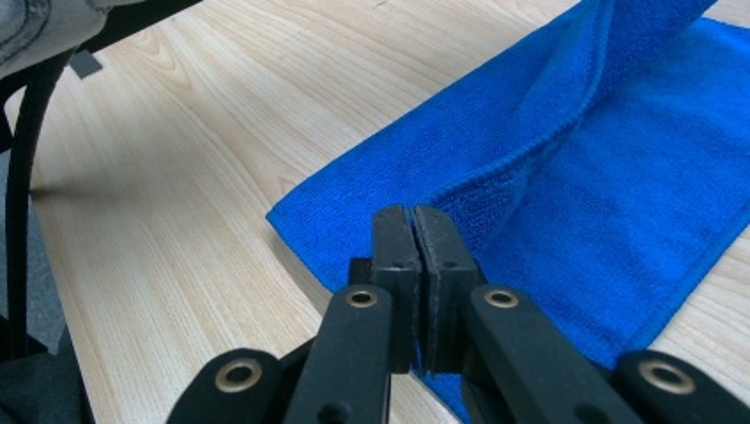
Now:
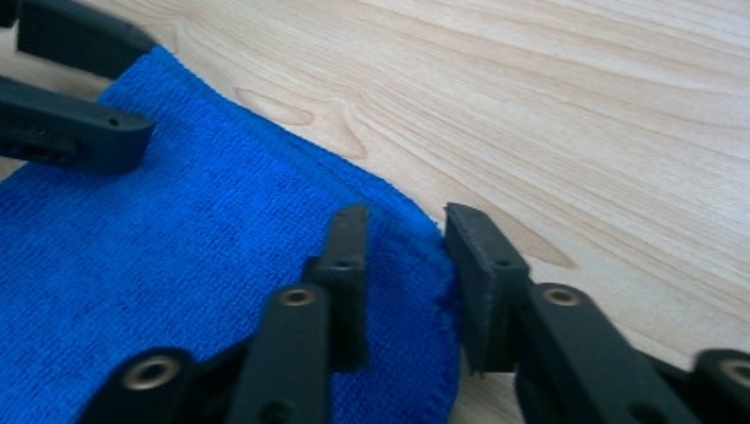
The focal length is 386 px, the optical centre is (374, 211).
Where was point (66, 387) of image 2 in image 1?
[650, 100]
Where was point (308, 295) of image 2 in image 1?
on the gripper
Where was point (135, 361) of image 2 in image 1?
on the gripper
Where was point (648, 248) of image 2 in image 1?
out of view
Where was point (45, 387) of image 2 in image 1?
[638, 99]
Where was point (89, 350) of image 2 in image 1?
[653, 90]
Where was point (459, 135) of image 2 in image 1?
out of view
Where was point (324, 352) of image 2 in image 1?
on the gripper
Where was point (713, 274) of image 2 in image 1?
out of view
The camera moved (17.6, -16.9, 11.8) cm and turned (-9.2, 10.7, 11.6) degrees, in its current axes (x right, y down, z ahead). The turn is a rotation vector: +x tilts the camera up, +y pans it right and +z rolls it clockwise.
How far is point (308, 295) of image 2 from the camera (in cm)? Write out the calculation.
Match in image 1: it moves with the camera, so can't triangulate
Depth ≈ 6.6 cm
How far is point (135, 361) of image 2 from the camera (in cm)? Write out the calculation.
Match in image 1: it moves with the camera, so can't triangulate
Depth ≈ 5.6 cm
